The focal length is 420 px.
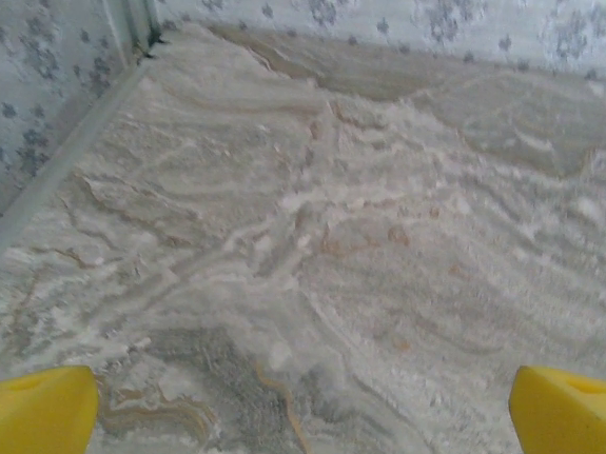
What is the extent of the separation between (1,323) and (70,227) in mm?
70

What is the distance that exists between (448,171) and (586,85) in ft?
0.634

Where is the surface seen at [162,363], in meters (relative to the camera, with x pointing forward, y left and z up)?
(0.212, 0.073, -0.071)

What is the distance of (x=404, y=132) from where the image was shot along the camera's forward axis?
0.333 m

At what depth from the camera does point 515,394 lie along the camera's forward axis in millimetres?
93

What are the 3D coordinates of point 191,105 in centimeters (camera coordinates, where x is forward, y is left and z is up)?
(34.4, 9.3, 10.1)

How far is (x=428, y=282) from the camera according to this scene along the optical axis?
9.77 inches

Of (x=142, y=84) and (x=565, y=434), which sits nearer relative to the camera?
(x=565, y=434)

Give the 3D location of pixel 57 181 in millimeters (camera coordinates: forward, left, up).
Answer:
(291, 175, 32)

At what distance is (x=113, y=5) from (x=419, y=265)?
39.0 cm

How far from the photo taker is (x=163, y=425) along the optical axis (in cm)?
19.4

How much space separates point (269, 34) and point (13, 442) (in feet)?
1.383

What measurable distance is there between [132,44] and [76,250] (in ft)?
0.931

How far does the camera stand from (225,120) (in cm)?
33.4

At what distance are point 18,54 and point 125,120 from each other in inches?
3.62

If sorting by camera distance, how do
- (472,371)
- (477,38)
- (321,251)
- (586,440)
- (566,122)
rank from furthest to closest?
(477,38) → (566,122) → (321,251) → (472,371) → (586,440)

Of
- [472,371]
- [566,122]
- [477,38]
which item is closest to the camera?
[472,371]

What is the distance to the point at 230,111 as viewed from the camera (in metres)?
0.341

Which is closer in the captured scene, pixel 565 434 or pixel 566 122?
pixel 565 434

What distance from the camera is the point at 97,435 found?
0.623ft

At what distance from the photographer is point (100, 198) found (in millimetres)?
280

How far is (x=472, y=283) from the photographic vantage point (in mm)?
249

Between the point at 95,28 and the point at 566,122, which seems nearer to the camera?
the point at 566,122
